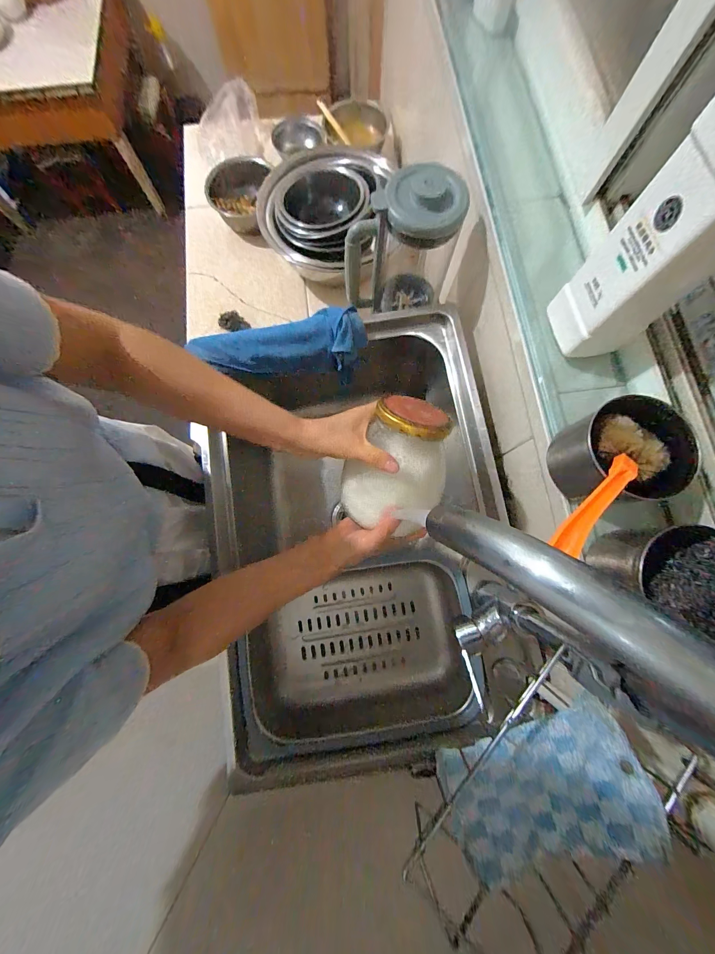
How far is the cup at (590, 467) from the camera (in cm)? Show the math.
Endpoints: (546, 452), (699, 452)
Physical size ≈ 15.8 cm
Size in pixels = 699 − 546 = 153 px
Focal length ≈ 300 px
Depth = focal length × physical size ÷ size in pixels = 300 × 15.8 ÷ 153 = 31.0 cm
